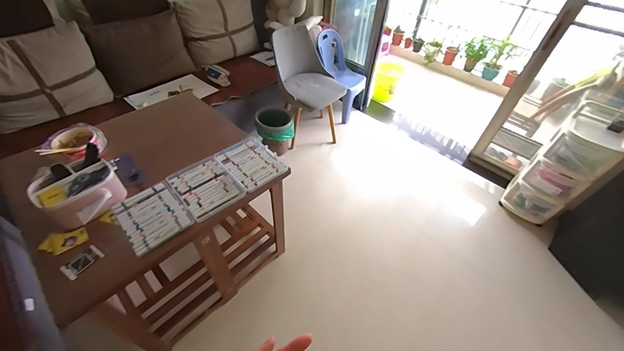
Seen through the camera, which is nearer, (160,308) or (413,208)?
(160,308)

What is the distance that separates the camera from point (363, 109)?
2.785 m

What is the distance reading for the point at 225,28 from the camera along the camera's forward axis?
2.289 m

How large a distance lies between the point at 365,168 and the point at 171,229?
1.971m

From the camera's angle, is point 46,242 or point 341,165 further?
point 341,165

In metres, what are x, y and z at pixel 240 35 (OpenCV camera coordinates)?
(-0.647, -1.267, 2.445)

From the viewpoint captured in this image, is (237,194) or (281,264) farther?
(281,264)

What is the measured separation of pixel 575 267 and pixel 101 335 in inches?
95.25

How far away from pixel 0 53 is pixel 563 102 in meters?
3.599

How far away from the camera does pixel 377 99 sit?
280.5cm

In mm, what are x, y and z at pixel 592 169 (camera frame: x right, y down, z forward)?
(1515, -33, 1463)

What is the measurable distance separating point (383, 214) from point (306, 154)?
78.0 cm

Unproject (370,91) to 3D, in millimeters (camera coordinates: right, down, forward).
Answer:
(585, -836, 2685)

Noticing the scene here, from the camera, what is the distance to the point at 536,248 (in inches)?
68.18

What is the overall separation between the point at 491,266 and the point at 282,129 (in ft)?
5.732

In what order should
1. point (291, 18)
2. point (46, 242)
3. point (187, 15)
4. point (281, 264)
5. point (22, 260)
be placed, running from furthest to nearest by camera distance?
1. point (291, 18)
2. point (187, 15)
3. point (281, 264)
4. point (22, 260)
5. point (46, 242)

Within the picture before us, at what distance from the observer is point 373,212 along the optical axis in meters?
2.110

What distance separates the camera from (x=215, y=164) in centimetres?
105.4

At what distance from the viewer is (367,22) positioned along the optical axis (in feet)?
8.362

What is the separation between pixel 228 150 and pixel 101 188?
0.437 m

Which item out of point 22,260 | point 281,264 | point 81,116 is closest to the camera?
point 22,260

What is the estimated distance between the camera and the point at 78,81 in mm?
1690

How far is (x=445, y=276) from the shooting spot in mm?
1781
